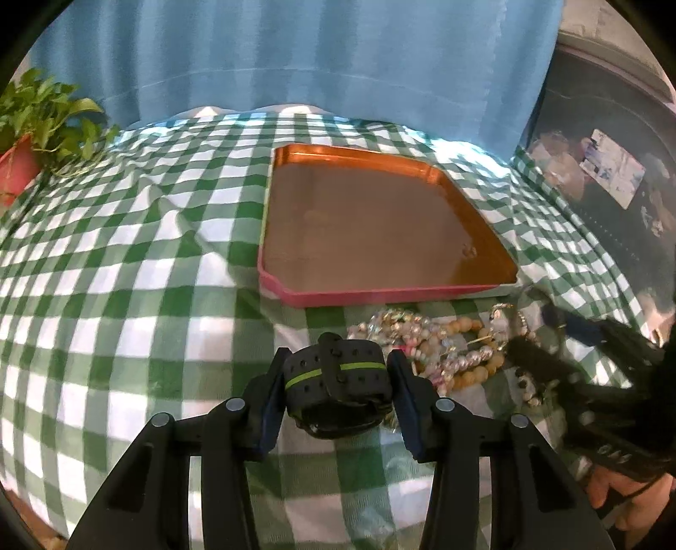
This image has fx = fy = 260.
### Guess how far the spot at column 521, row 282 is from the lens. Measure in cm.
24.5cm

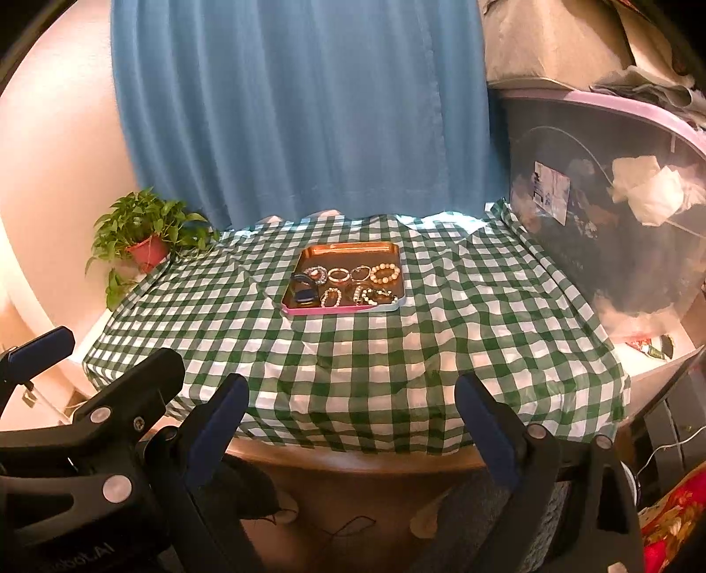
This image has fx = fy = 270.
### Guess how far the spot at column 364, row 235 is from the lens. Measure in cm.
76.9cm

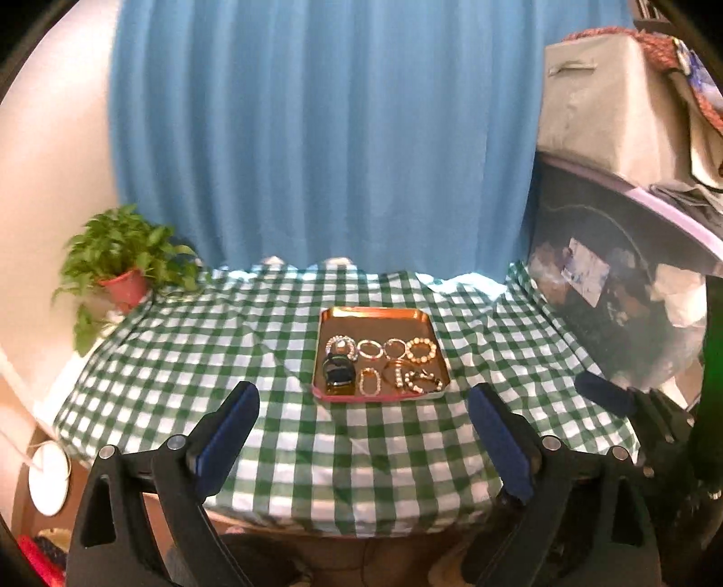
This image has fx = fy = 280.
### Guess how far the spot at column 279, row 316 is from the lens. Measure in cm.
64.3cm

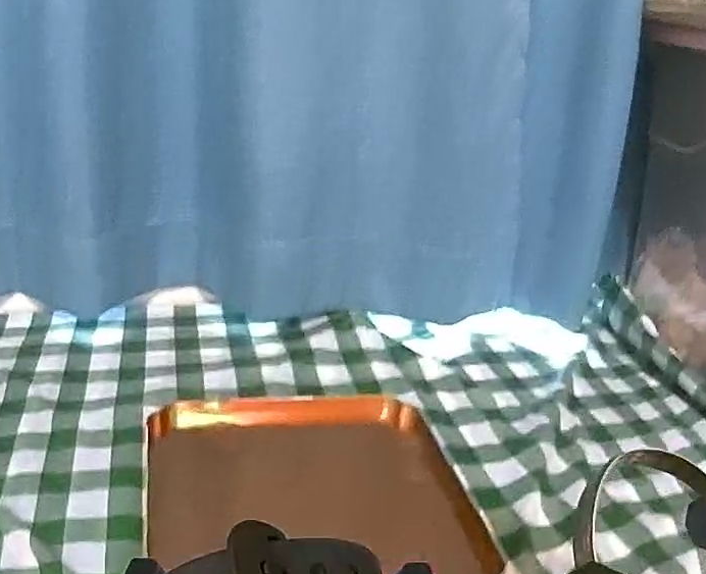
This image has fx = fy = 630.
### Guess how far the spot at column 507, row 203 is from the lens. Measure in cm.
71.9cm

